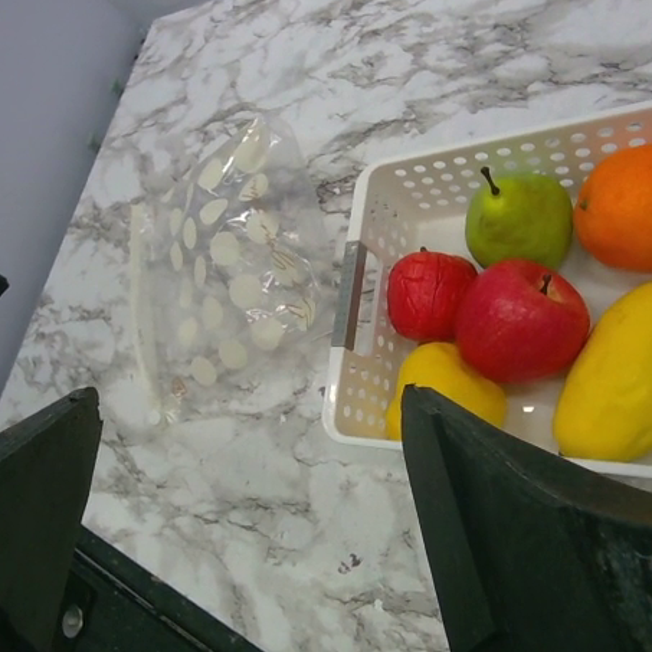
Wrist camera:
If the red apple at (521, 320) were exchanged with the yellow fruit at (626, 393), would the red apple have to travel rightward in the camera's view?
Yes

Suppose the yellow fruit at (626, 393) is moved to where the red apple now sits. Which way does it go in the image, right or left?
Left

